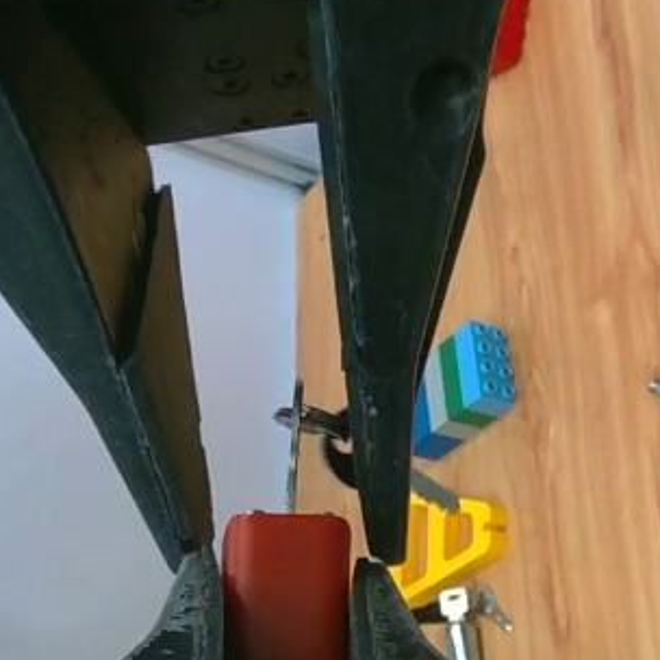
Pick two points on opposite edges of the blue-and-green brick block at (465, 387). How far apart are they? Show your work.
True span ~ 8.3 cm
Opposite edges: (465, 324), (465, 439)
Span in pixels = 439 - 324 = 115 px
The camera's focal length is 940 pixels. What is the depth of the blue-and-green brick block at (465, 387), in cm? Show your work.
Distance = focal length * true span / span in pixels = 940 * 8.3 / 115 = 67.8 cm
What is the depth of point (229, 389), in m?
0.956
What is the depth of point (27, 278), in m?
0.120
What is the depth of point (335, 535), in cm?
13.1
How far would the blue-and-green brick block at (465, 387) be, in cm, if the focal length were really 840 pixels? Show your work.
Distance = focal length * true span / span in pixels = 840 * 8.3 / 115 = 60.6 cm
